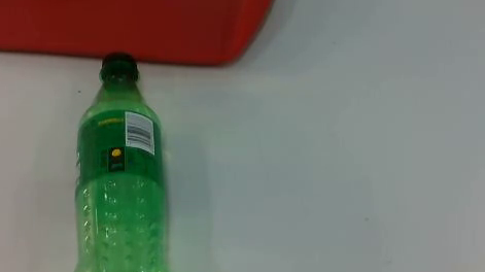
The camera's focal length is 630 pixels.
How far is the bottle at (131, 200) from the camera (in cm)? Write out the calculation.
True span ~ 5.9 cm
Edges: (75, 200), (164, 200)
Apparent span = 164 - 75 = 89 px
Depth = focal length * true span / apparent span = 630 * 5.9 / 89 = 41.8 cm
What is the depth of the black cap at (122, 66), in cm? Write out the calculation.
True span ~ 2.8 cm
Edges: (102, 66), (136, 66)
Apparent span = 136 - 102 = 34 px
Depth = focal length * true span / apparent span = 630 * 2.8 / 34 = 51.9 cm
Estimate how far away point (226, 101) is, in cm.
54.7
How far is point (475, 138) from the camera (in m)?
0.514
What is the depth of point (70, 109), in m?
0.544
